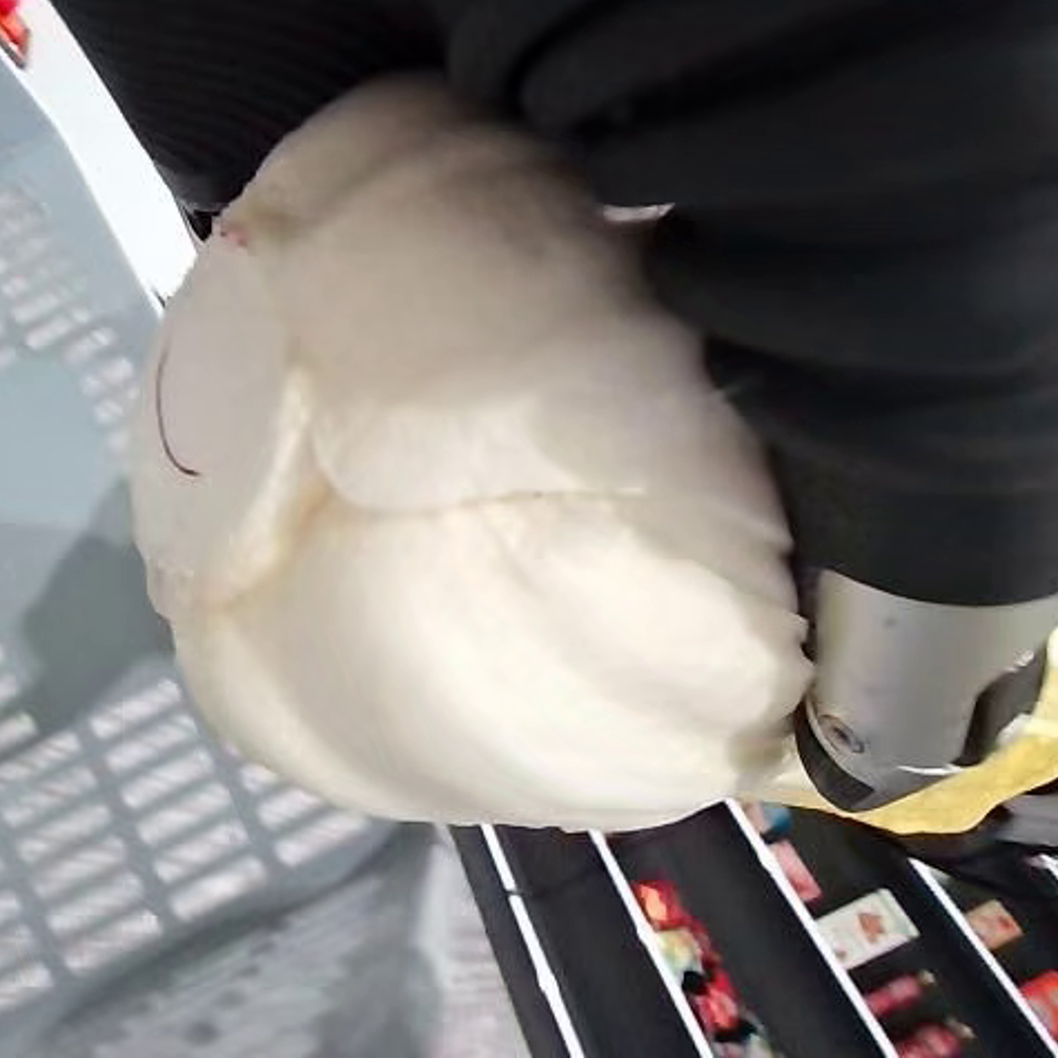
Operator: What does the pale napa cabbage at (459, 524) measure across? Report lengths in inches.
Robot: 3.2
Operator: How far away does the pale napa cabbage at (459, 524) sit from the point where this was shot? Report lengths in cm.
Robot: 7.8
